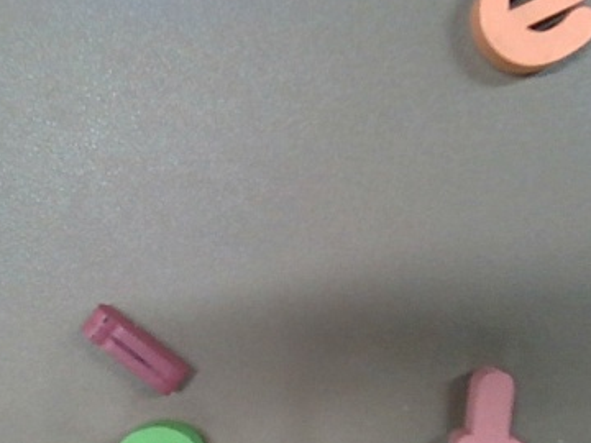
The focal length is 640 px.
Query: How far is the surface at (x=434, y=401) from where the picture was taken?
Result: 16.4 centimetres.
Query: Give the depth of the surface at (x=368, y=84) relative to the camera.
Result: 16.5 centimetres.
Query: Let me know the depth of the surface at (x=314, y=238).
Result: 16.4 centimetres.
Query: In this picture, how far from the camera is the surface at (x=526, y=76)?
Result: 16.6 centimetres.
Query: Say the depth of the surface at (x=386, y=294).
Result: 16.4 centimetres.
Query: How far into the scene is the surface at (x=199, y=260), counting from the camera?
Result: 16.3 centimetres.
